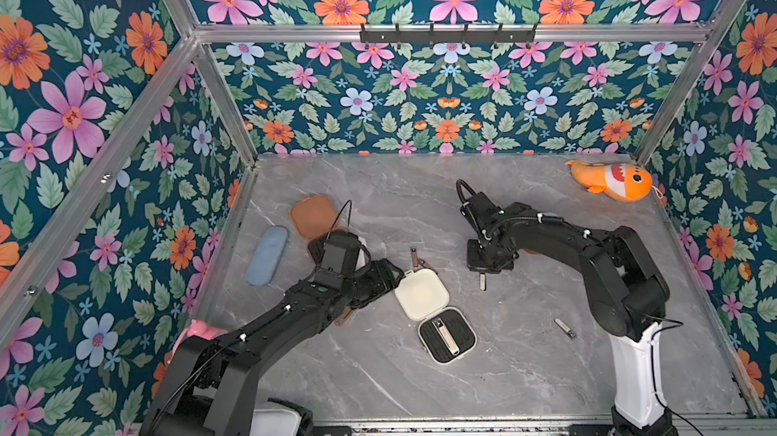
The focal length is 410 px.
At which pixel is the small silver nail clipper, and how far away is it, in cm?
(568, 331), 88.7 cm
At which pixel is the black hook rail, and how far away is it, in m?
(396, 36), 0.940 m
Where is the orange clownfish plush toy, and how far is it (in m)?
(620, 181), 1.061 m
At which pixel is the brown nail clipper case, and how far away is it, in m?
(312, 216), 1.072 m
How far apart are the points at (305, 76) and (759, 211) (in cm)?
107.7
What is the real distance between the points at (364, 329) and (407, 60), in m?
0.650
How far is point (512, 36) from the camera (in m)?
0.934
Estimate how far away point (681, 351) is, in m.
0.869
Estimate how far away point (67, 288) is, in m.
0.653
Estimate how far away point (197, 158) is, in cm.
102.4
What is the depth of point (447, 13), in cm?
93.2
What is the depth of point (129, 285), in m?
0.790
